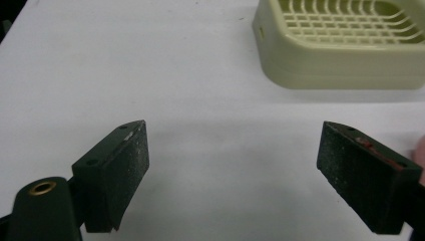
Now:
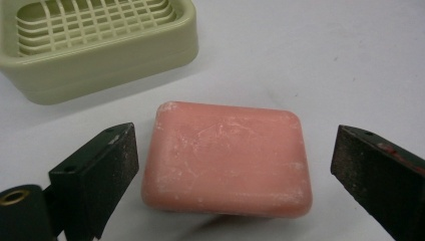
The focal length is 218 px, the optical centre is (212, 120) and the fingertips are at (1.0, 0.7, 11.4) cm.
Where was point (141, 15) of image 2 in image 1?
[380, 30]
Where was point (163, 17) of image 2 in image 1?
[403, 37]
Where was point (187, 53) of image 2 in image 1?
[420, 79]
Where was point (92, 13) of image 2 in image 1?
[331, 17]
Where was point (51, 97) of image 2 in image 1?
[298, 82]
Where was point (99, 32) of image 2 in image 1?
[343, 36]
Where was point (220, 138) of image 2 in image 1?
out of view
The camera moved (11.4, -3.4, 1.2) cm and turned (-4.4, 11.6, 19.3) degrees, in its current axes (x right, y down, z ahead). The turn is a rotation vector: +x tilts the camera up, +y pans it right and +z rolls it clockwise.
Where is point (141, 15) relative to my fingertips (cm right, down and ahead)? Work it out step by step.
Match in image 1: (380, 30)
Lens distortion: small
With the camera's turn undone = (380, 30) rotated by (4.4, -11.6, -19.3) degrees = (287, -20)
Disparity in x = 287 - 141 = 146 px
Pixels from centre = 287 - 212 = 75 px
Depth = (focal length * move right - pixels from centre * move ahead) / disparity = (218 * 11.4 - 75 * 1.2) / 146 = (2485.2 - 90) / 146 = 2395.2 / 146 = 16.4 cm
Right of the camera = (x - centre x) * depth / focal length = (141 - 212) * 16.4 / 218 = -5.3 cm
Down from the camera = (y - centre y) * depth / focal length = (15 - 120) * 16.4 / 218 = -7.9 cm
Offset = (right, down, depth) - fingertips = (-5.3, -7.9, 16.4) - (1.0, 0.7, 11.4) = (-6.3, -8.6, 5.0) cm
Between the fingers? no
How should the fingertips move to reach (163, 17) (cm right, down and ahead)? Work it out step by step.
Match in image 1: (403, 37)
Lens distortion: small
With the camera's turn undone = (403, 37) rotated by (4.4, -11.6, -19.3) degrees = (307, -18)
Disparity in x = 307 - 163 = 144 px
Pixels from centre = 307 - 212 = 95 px
Depth = (focal length * move right - pixels from centre * move ahead) / disparity = (218 * 11.4 - 95 * 1.2) / 144 = (2485.2 - 114) / 144 = 2371.2 / 144 = 16.5 cm
Right of the camera = (x - centre x) * depth / focal length = (163 - 212) * 16.5 / 218 = -3.7 cm
Down from the camera = (y - centre y) * depth / focal length = (17 - 120) * 16.5 / 218 = -7.8 cm
Offset = (right, down, depth) - fingertips = (-3.7, -7.8, 16.5) - (1.0, 0.7, 11.4) = (-4.7, -8.5, 5.1) cm
Between the fingers? no
